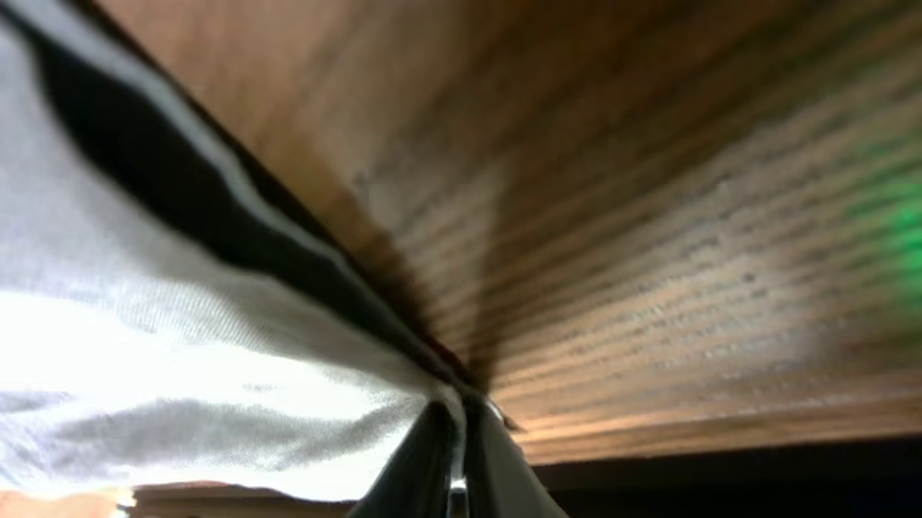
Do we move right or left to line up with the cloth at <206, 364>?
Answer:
left
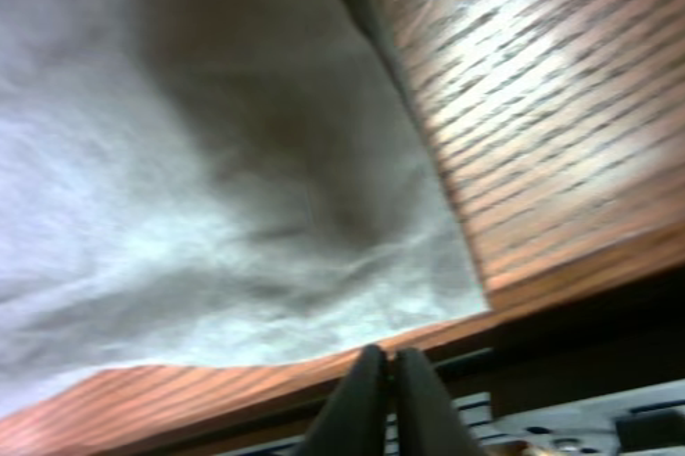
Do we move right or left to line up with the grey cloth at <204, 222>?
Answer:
left
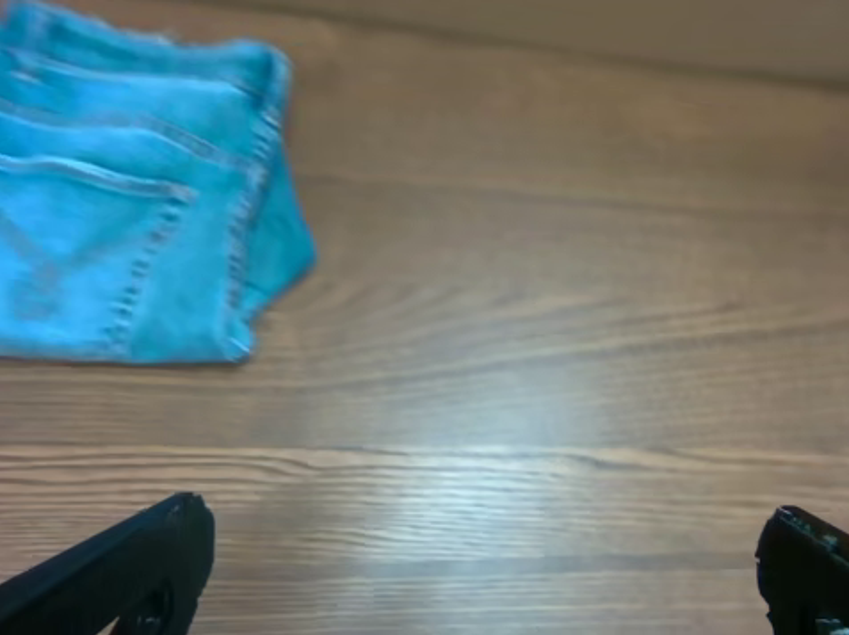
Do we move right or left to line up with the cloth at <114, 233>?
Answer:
left
